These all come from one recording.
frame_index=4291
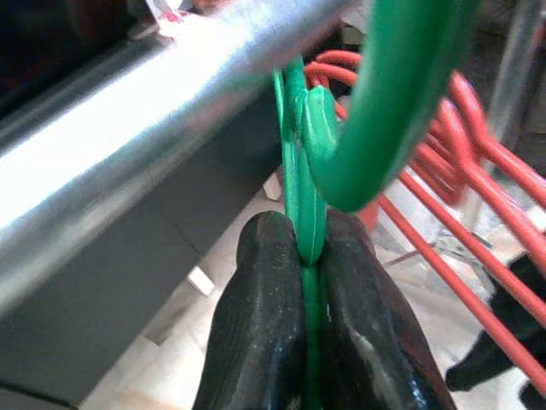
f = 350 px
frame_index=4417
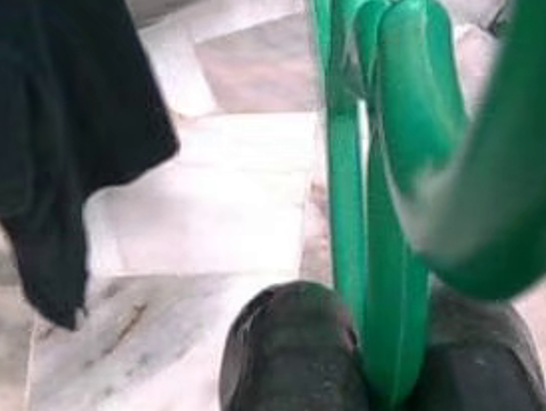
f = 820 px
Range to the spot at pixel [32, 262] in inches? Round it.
31 inches
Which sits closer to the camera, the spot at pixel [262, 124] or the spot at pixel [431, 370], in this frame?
the spot at pixel [431, 370]
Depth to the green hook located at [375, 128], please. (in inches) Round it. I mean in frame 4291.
2 inches
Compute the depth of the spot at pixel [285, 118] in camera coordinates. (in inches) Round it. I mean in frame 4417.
47 inches
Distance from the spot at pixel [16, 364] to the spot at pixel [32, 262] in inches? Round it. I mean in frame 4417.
9 inches
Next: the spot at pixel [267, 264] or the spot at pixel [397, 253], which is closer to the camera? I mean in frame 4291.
the spot at pixel [267, 264]
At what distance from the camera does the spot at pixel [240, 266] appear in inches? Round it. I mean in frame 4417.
40 inches
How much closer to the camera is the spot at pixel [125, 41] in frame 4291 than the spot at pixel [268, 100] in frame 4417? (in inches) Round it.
17 inches
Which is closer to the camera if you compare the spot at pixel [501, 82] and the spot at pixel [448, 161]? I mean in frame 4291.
the spot at pixel [448, 161]
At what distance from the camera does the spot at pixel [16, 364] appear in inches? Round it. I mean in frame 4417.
38 inches
